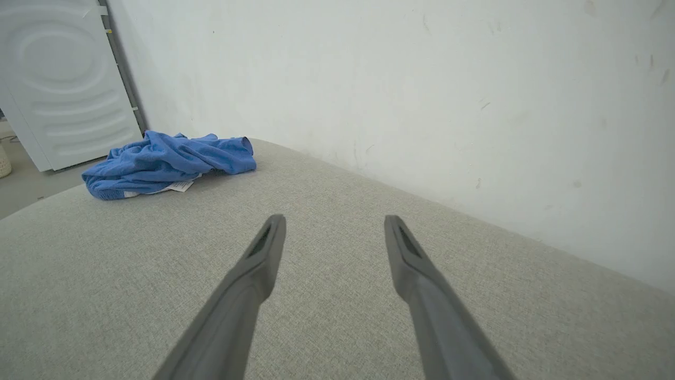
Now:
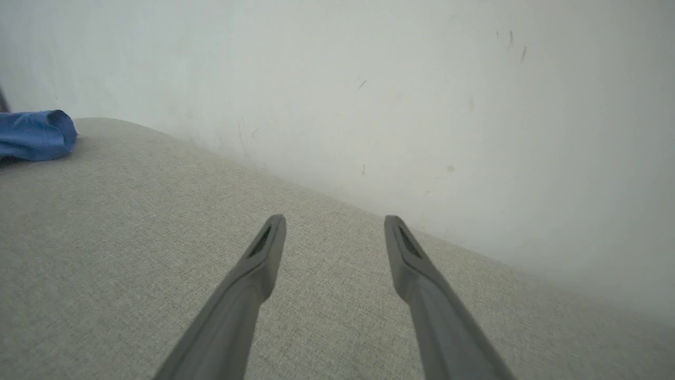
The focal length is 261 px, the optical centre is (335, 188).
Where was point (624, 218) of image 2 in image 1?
out of view
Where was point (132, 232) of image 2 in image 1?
[323, 231]
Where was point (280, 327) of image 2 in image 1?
hidden
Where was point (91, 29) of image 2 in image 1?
[229, 65]
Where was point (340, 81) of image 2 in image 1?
[462, 103]
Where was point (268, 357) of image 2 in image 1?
hidden
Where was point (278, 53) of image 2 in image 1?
[400, 81]
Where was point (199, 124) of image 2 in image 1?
[317, 142]
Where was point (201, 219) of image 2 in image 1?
[365, 224]
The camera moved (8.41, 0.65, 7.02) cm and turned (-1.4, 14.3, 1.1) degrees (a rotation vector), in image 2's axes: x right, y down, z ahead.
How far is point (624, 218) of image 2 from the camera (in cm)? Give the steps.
Match in image 1: out of view, so can't triangulate
Depth by eye: about 28.9 cm
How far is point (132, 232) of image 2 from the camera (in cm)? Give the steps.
Match in image 1: (323, 231)
Lens distortion: small
Without the rotation = (323, 231) rotated by (1.4, -14.3, -1.1) degrees = (257, 227)
Parallax in x = 257 - 132 = 125 px
Pixels from centre = 257 - 335 = -78 px
Depth = (focal length * move right - pixels from centre * move ahead) / parallax = (261 * 8.41 - (-78) * 7.02) / 125 = (2195.01 - (-547.56)) / 125 = 2742.57 / 125 = 21.9 cm
